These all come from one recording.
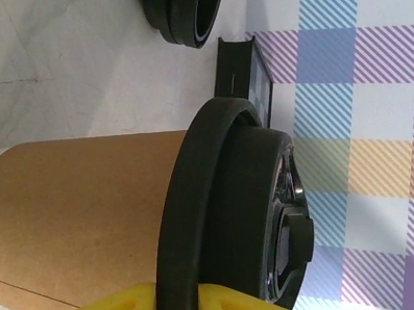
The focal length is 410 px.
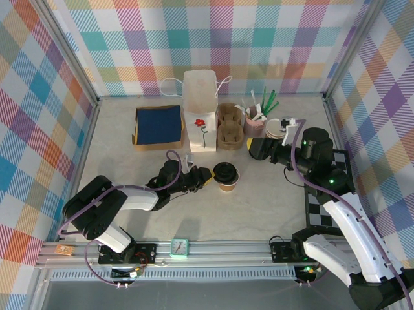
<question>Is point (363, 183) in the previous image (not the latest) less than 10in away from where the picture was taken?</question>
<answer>nope</answer>
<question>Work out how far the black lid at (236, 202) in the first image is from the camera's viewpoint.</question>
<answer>3.9in</answer>
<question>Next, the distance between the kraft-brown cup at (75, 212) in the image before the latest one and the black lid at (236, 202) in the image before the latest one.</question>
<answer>2.0in</answer>
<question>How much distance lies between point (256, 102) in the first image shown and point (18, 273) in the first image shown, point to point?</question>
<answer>17.1in</answer>
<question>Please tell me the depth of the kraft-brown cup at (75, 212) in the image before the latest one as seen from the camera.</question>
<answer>4.7in</answer>
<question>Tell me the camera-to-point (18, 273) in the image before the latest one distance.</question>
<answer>5.0in</answer>
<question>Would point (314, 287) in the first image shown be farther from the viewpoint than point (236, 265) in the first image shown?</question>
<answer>yep</answer>
